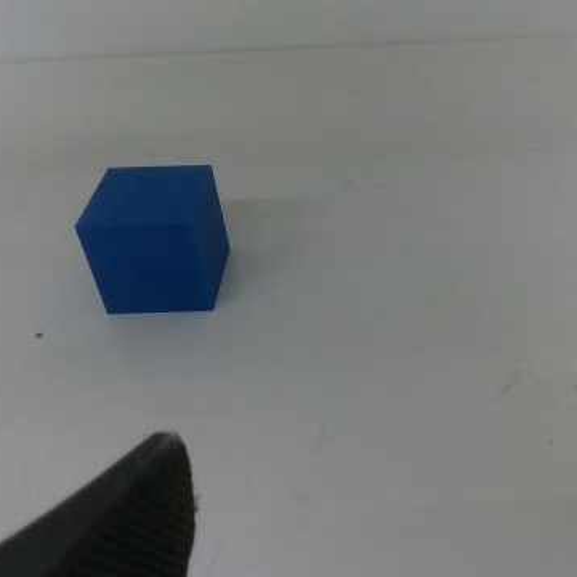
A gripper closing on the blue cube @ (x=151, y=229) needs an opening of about 7.2 cm.
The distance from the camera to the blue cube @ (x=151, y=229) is 31.6 cm.
